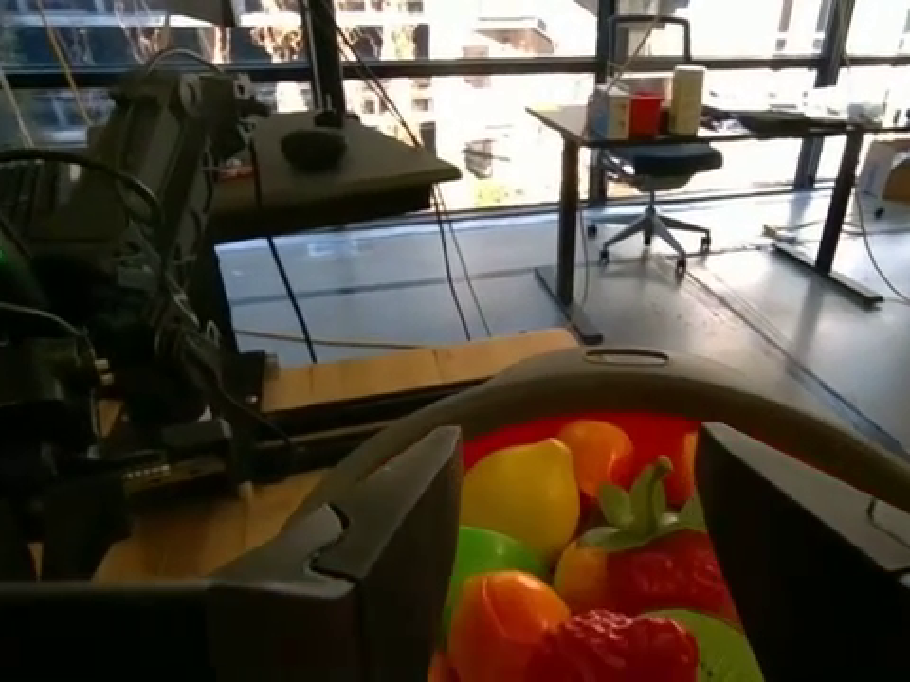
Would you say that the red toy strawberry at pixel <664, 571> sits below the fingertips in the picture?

Yes.

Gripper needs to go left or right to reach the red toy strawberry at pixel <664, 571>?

Right.

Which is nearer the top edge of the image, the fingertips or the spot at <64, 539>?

The fingertips.

